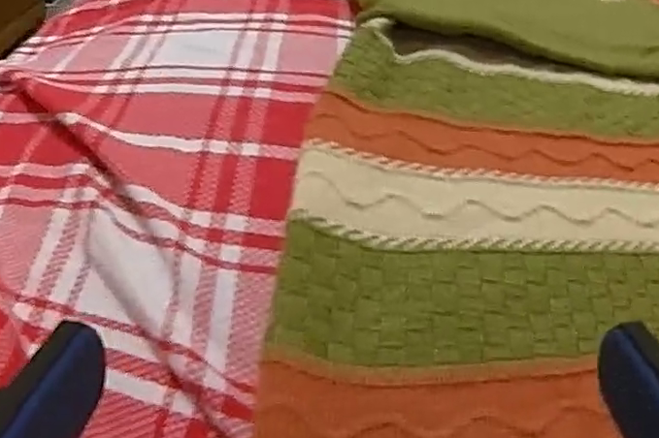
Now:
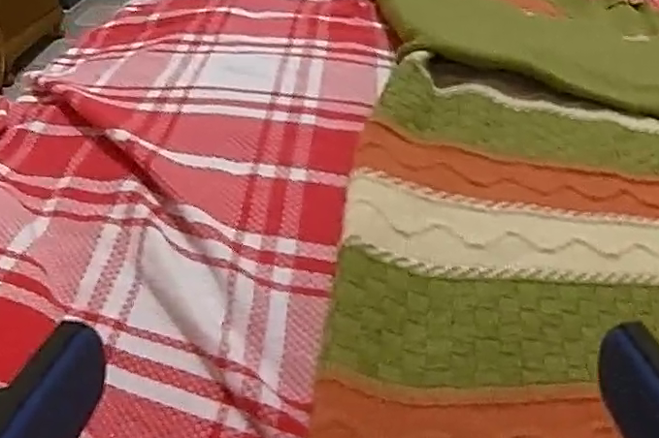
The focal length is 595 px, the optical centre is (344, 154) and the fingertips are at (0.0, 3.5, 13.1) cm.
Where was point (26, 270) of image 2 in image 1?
out of view
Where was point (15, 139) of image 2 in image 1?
out of view
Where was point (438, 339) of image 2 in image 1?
[392, 315]
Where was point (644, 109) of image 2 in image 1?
[621, 70]
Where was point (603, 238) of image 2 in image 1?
[573, 204]
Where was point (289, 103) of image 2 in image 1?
[244, 77]
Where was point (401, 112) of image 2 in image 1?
[357, 81]
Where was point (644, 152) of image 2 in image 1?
[619, 114]
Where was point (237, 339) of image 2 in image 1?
[184, 321]
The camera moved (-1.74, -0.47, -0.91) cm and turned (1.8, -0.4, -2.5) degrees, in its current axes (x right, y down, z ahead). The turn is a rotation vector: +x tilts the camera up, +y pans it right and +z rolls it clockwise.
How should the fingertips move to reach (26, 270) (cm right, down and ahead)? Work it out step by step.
In image 1: out of view, so can't triangulate
Estimated depth ≈ 18.7 cm
Right of the camera ≈ -11.3 cm
Down from the camera ≈ 4.1 cm
Offset = (right, down, depth) − fingertips = (-11.3, 4.1, 18.7) − (0.0, 3.5, 13.1) = (-11.3, 0.6, 5.6) cm
Between the fingers? no
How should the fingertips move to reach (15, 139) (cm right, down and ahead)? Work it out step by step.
In image 1: out of view, so can't triangulate
Estimated depth ≈ 26.7 cm
Right of the camera ≈ -16.6 cm
Down from the camera ≈ -0.8 cm
Offset = (right, down, depth) − fingertips = (-16.6, -0.8, 26.7) − (0.0, 3.5, 13.1) = (-16.6, -4.3, 13.6) cm
Between the fingers? no
